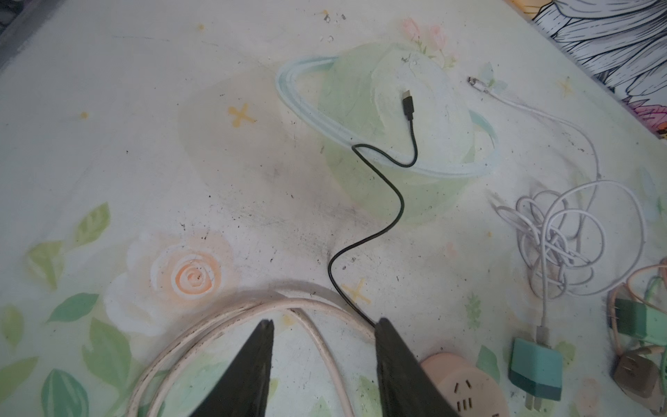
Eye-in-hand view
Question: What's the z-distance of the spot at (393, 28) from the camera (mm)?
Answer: approximately 274 mm

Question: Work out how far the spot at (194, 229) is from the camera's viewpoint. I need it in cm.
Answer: approximately 18.8 cm

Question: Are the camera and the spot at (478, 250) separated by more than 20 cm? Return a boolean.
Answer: true

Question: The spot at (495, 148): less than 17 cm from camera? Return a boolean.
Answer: false

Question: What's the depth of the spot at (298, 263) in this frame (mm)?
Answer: approximately 208 mm

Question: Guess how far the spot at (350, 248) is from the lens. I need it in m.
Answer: approximately 0.224 m

